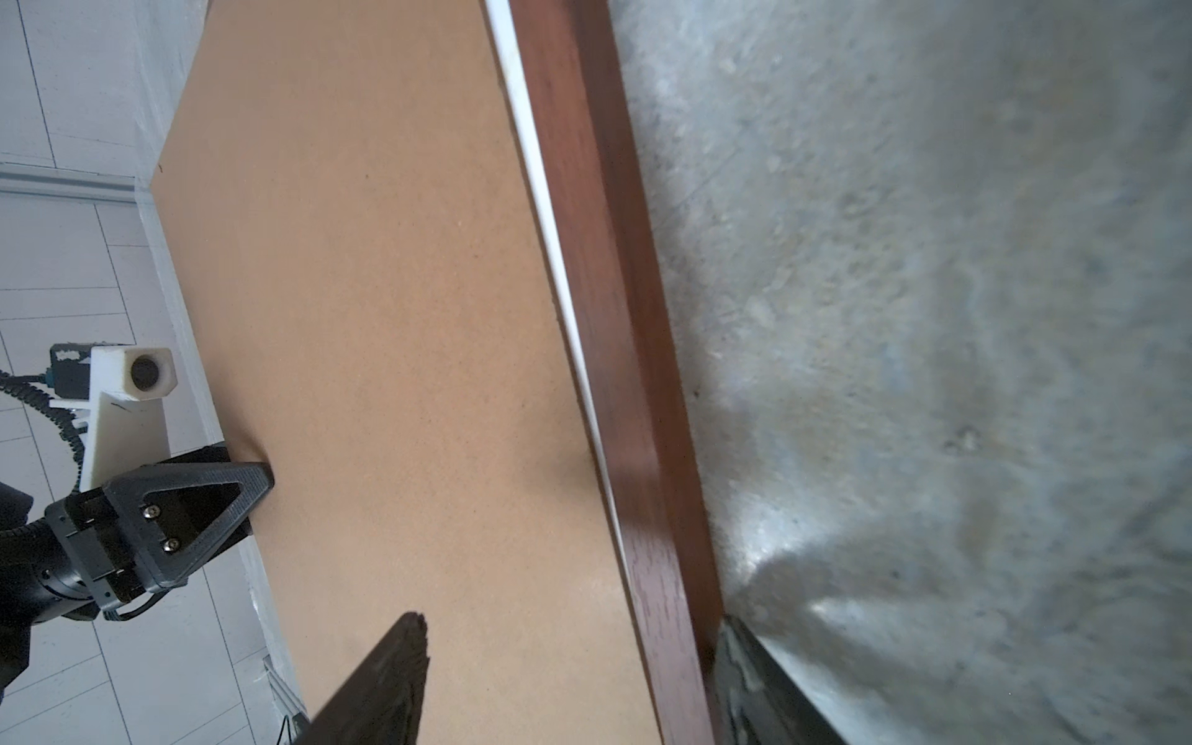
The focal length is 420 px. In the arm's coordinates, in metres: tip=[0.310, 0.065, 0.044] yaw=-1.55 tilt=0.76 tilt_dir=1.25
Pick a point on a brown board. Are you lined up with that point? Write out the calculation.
Brown board: pixel (341, 195)
Where the gripper would land if it went straight down: (627, 588)
Offset right in the picture ≈ -0.129 m
Offset up in the picture ≈ 0.105 m
Picture right, in the arm's axes = (cos(yaw), sin(yaw)) = (cos(-1.55), sin(-1.55)) = (0.021, -1.000)
Picture up, in the arm's axes = (-sin(yaw), cos(yaw)) = (1.000, 0.021)
Move = offset right × picture right + offset up × picture up = -0.129 × (0.021, -1.000) + 0.105 × (1.000, 0.021) = (0.102, 0.131) m
Target = tip + move = (0.310, 0.065) + (0.102, 0.131) = (0.412, 0.196) m
Distance to move = √(0.102² + 0.131²) = 0.166 m
Lined up (within 0.02 m)? 0.166 ≥ 0.02, so no
